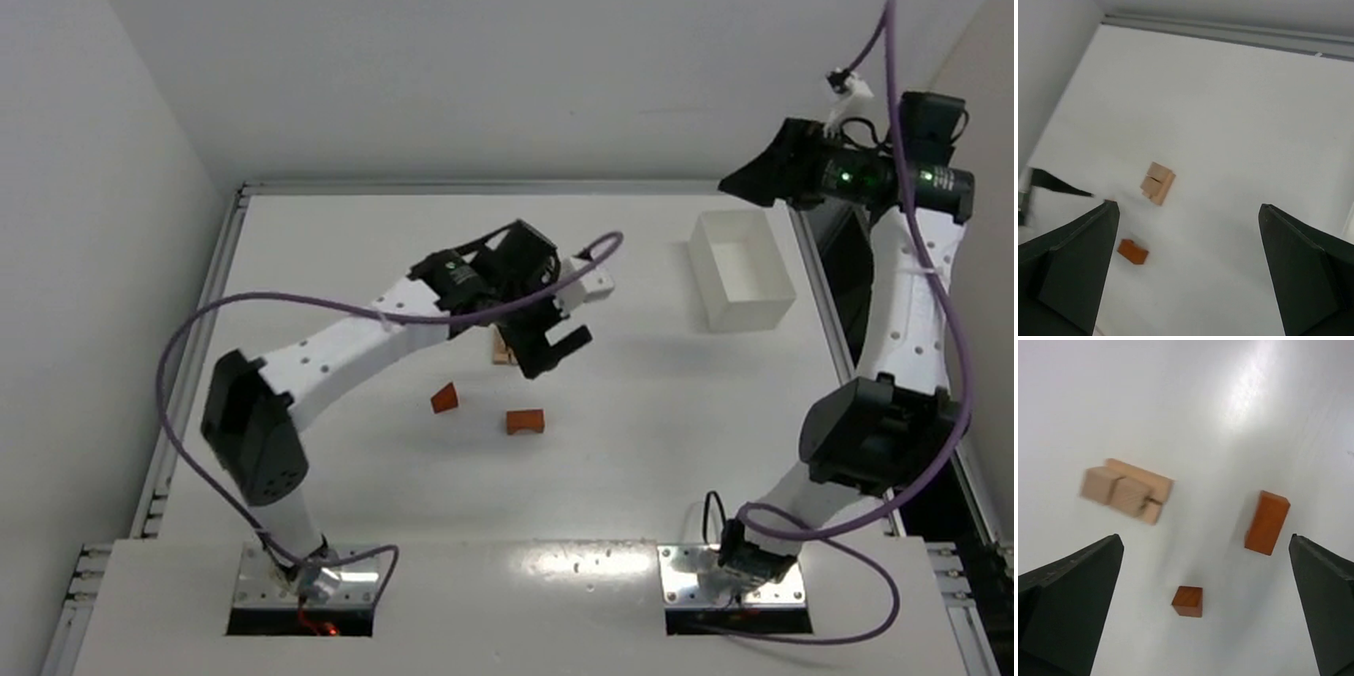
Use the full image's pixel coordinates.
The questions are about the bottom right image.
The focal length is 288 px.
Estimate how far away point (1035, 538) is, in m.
0.36
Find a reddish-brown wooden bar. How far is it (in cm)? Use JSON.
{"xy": [1266, 521], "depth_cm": 29.7}
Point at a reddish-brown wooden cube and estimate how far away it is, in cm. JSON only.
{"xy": [1187, 601], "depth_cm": 33.5}
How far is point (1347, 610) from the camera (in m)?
0.08
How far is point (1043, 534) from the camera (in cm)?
35.9
